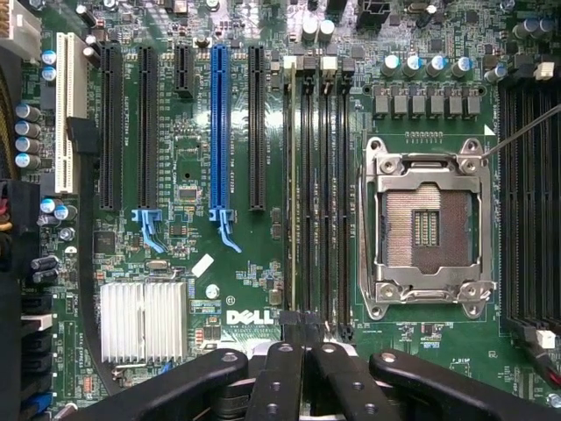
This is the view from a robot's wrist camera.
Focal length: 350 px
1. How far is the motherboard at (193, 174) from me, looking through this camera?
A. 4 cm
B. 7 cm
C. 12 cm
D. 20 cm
D
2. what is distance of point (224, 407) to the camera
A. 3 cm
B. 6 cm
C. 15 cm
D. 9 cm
D
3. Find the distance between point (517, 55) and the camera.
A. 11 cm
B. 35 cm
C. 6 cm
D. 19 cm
D
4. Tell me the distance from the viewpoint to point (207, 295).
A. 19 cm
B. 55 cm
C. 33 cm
A
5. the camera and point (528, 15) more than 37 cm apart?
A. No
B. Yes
A
